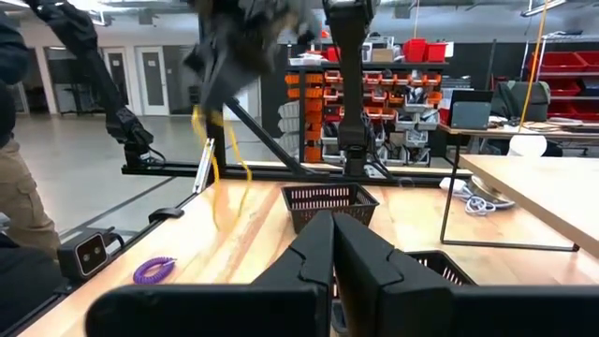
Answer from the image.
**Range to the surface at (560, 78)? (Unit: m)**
The camera is 3.507 m from the surface at (560, 78).

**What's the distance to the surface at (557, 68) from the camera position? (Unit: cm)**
The depth is 349.4 cm.

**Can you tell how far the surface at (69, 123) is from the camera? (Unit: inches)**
That's 191.6 in.

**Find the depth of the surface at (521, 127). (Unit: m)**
It's roughly 1.998 m from the lens.

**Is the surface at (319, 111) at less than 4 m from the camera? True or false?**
True.

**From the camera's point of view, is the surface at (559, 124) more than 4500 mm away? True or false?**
False.

